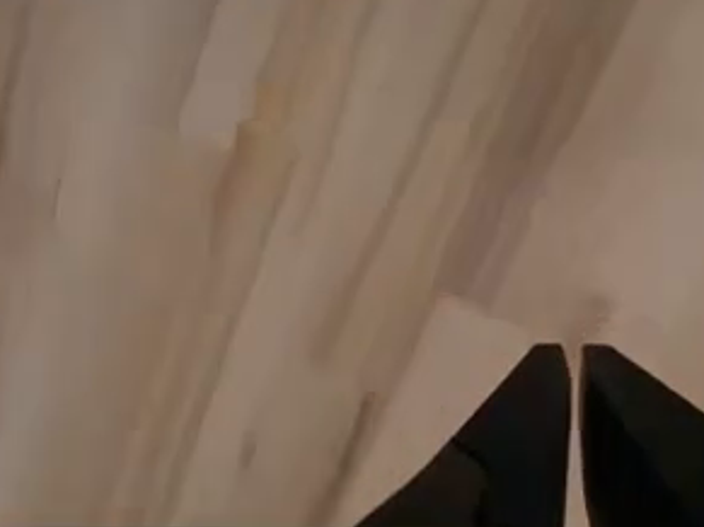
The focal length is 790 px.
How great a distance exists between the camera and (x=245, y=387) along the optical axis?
34.1 centimetres

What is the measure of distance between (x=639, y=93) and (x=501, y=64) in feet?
0.170

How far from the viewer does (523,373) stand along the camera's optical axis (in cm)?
9.0

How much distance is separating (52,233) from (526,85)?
0.651 feet

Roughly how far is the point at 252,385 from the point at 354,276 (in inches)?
2.58

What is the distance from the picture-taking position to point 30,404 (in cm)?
36.7

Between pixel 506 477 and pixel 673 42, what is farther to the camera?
pixel 673 42

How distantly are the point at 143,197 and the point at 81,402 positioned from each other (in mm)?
96

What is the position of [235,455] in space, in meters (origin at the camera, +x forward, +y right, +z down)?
(0.351, -0.047, 0.082)

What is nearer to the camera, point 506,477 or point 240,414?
point 506,477

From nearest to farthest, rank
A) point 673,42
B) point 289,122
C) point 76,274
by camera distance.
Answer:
1. point 673,42
2. point 289,122
3. point 76,274

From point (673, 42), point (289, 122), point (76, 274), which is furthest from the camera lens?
point (76, 274)

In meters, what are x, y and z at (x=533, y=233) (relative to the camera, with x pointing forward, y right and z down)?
(0.295, 0.070, -0.012)

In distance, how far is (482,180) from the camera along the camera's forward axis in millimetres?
295

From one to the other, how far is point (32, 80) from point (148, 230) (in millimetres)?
70

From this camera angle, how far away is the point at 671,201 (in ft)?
0.915

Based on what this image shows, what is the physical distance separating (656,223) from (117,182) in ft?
0.691

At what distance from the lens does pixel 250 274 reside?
12.88 inches

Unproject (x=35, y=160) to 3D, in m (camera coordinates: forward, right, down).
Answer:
(0.336, -0.121, -0.040)

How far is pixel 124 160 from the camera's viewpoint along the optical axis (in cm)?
32.7

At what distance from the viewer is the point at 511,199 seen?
0.964 feet

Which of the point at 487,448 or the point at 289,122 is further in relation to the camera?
the point at 289,122

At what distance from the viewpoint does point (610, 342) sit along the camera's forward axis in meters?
0.299
